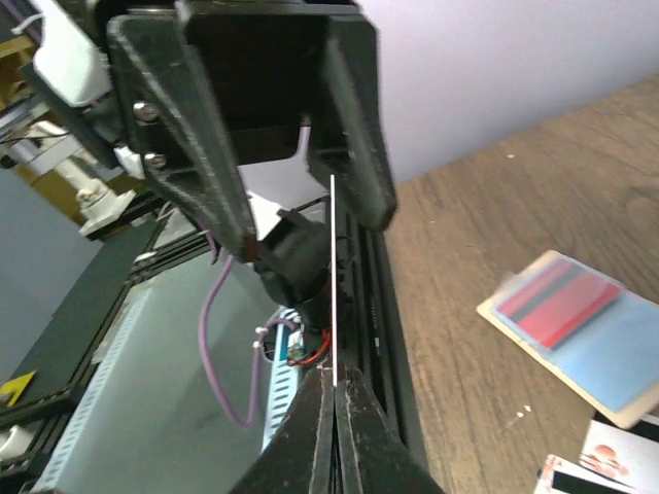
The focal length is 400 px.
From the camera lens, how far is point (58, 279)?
2.866 m

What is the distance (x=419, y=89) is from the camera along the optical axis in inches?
25.19

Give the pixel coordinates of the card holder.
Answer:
[577, 328]

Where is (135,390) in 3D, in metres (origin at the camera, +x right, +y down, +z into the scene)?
(-0.289, 0.216, 0.600)

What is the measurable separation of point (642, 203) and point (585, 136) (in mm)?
157

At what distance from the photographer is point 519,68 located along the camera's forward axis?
61.8cm

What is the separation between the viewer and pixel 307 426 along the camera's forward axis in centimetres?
6.6

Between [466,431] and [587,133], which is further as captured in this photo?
[587,133]

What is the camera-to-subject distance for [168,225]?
3.449ft

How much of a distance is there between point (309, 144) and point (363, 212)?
57mm

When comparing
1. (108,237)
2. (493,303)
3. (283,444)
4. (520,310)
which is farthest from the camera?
(108,237)

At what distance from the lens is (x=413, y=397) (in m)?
0.383

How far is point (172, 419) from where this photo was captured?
516 mm

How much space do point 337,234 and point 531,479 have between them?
418mm

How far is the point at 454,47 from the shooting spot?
60.2 centimetres

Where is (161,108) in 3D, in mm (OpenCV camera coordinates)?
(-51, -42, 122)

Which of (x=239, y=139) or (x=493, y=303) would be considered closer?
(x=239, y=139)

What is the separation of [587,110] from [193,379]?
675 mm
